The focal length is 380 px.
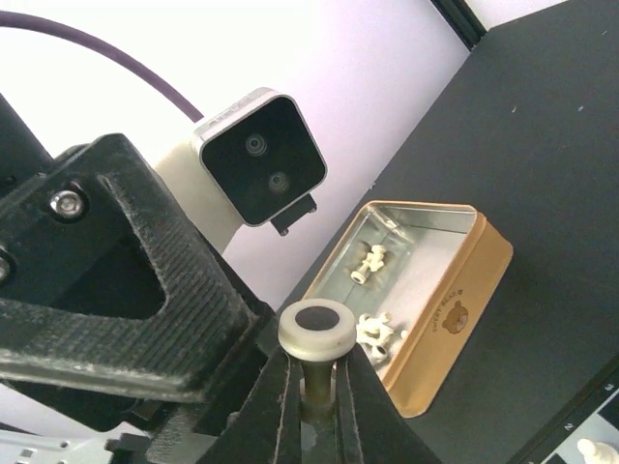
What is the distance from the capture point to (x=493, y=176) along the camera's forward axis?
410 mm

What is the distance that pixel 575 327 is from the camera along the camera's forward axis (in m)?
0.26

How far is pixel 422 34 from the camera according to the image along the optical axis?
2.172 ft

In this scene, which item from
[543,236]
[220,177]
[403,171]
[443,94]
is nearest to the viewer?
[220,177]

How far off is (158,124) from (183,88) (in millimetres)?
66

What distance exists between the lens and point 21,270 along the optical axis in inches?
3.49

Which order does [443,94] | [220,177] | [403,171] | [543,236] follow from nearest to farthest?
[220,177] < [543,236] < [403,171] < [443,94]

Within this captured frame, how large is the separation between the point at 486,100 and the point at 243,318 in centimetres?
55.2

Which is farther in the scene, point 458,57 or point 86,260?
point 458,57

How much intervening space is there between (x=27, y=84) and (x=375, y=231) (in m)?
0.52

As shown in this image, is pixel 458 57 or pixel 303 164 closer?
pixel 303 164

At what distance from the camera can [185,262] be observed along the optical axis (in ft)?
0.24

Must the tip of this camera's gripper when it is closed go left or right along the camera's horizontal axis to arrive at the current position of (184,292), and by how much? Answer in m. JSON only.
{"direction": "left", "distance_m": 0.025}

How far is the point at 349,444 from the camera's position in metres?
0.06

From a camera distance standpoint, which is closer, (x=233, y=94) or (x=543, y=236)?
(x=543, y=236)

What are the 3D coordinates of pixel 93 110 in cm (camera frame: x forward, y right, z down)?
(54.5, -30.8, -17.8)

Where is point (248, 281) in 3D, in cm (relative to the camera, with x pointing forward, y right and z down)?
(66.8, -10.1, 8.6)

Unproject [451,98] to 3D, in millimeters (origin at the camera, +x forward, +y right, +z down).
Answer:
(592, 229, -212)

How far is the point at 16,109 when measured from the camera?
20.40 inches

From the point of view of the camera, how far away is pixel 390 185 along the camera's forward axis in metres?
0.58

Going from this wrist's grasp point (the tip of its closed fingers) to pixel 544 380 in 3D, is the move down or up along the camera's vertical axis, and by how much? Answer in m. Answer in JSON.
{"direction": "down", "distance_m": 0.066}

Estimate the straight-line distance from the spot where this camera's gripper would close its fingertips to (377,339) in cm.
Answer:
30.7

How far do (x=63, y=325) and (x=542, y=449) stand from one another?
0.851ft

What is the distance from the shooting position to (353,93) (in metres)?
0.65

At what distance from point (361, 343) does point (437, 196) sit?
0.671ft

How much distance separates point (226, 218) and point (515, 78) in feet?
1.61

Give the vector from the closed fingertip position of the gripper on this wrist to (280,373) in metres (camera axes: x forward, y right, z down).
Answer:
(-0.022, -0.008, -0.006)
